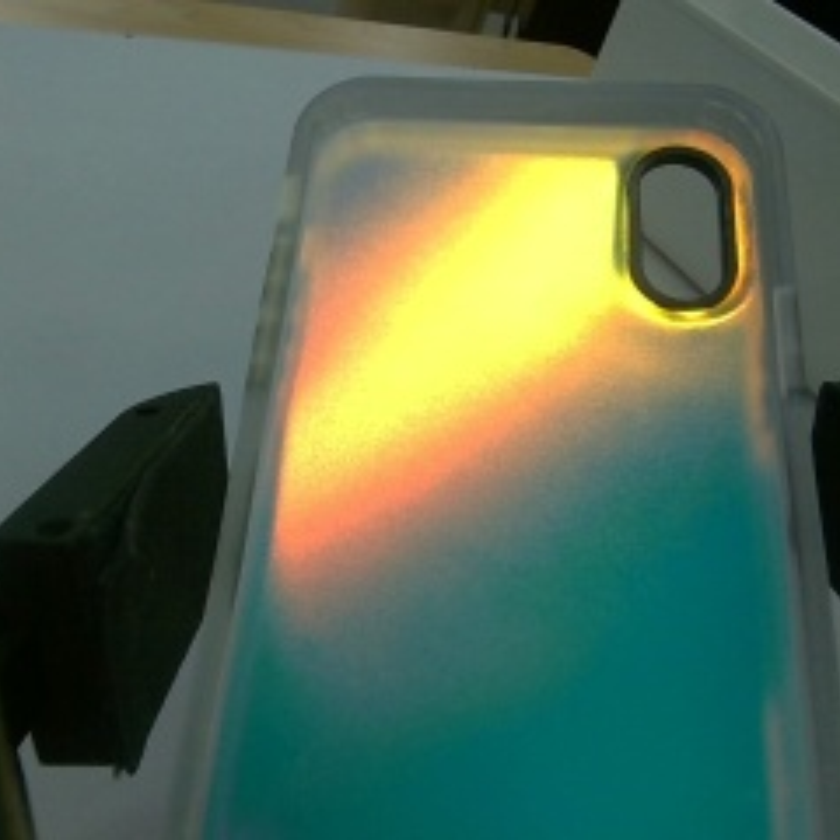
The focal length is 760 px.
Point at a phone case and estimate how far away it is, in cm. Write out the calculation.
Pixel: (516, 652)
Edges: (236, 460), (789, 460)
Size in pixels = 789 - 236 = 553 px
Real size ~ 6.2 cm
Distance = focal length * real size / size in pixels = 760 * 6.2 / 553 = 8.5 cm
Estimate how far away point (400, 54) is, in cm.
46.9
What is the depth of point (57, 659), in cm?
6.9
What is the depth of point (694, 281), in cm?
33.7
